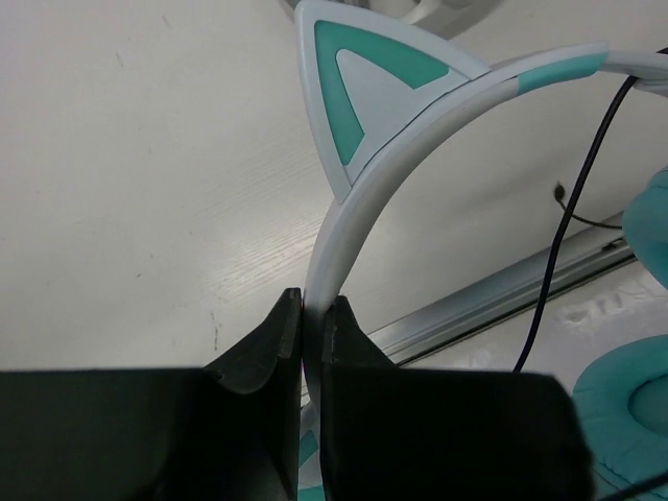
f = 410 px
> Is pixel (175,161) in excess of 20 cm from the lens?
yep
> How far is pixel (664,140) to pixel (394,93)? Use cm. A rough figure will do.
The actual distance between pixel (664,140) and pixel (394,93) is close to 38 cm.
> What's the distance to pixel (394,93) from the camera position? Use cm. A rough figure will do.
The distance from the camera to pixel (394,93) is 11 cm.
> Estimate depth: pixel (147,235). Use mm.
The estimated depth of pixel (147,235) from the camera is 431 mm.
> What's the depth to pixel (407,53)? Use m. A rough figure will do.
Pixel (407,53) has a depth from the camera of 0.11 m.
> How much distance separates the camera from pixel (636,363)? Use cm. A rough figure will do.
Pixel (636,363) has a depth from the camera of 17 cm.
